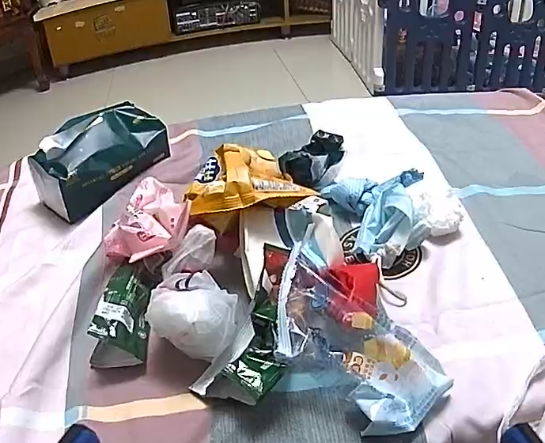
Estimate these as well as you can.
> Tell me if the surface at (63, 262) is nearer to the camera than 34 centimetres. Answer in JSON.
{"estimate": false}
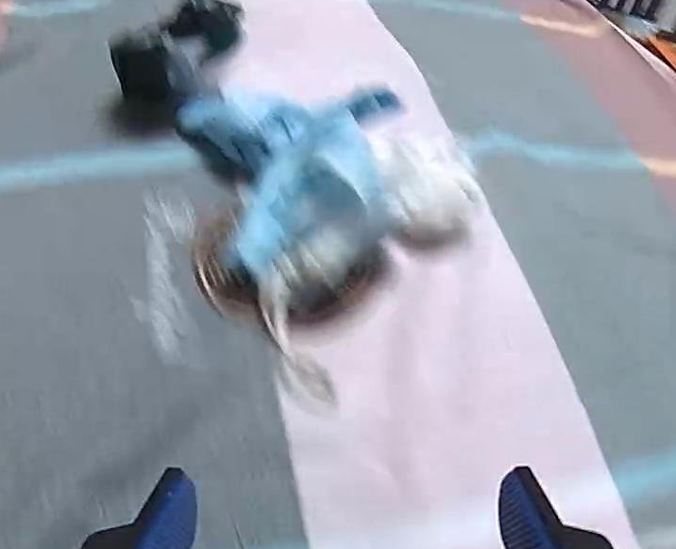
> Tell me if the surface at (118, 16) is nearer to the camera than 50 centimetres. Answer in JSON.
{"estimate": true}
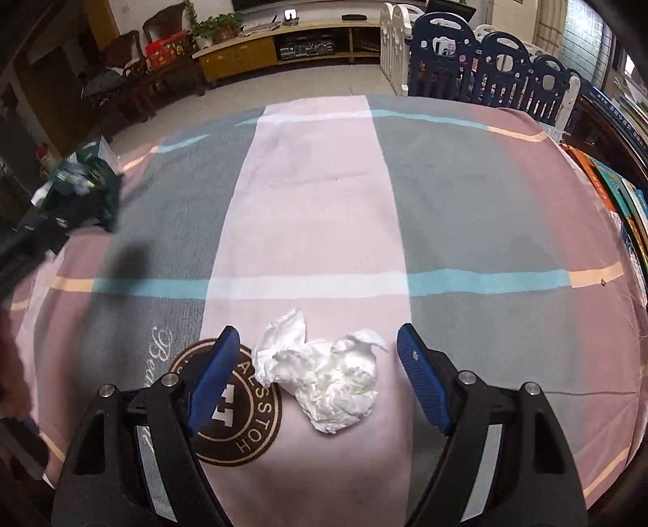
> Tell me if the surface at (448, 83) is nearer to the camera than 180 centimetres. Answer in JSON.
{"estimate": true}
